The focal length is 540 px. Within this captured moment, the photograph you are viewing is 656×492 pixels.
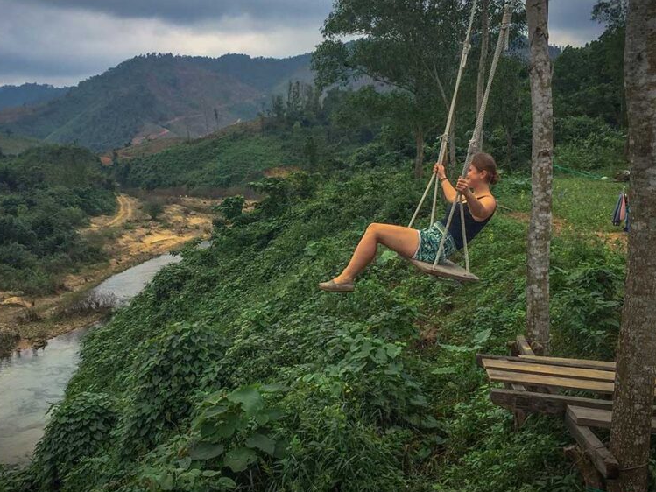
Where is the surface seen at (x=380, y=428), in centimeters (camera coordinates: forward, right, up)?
(527, 50, -176)

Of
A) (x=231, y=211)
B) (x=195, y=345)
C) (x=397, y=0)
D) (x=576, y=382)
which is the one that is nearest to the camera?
(x=576, y=382)

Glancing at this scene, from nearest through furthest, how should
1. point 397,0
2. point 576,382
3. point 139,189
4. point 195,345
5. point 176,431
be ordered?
1. point 576,382
2. point 176,431
3. point 195,345
4. point 397,0
5. point 139,189

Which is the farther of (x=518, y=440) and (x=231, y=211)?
(x=231, y=211)

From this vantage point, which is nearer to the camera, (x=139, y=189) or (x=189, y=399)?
(x=189, y=399)

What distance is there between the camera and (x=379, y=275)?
10429 millimetres

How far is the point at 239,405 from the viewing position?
462 centimetres

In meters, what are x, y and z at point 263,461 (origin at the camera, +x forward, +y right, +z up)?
(4.74, -0.58, -1.91)

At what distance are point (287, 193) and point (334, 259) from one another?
356 inches

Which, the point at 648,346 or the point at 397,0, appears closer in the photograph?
the point at 648,346

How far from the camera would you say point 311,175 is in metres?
22.0

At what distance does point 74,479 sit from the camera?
7.20 metres

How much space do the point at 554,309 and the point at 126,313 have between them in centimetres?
1460

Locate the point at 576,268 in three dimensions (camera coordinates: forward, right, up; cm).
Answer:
(820, 361, -32)

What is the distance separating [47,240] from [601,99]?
35.2 meters

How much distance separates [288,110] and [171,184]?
19.4 m

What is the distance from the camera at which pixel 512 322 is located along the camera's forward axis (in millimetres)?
6711

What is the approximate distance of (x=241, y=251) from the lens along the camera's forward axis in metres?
18.2

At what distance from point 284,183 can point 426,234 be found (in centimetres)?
1597

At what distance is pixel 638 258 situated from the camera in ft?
9.95

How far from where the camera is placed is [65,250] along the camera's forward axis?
30998 mm

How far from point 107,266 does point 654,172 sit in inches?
1279

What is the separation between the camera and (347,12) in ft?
51.9
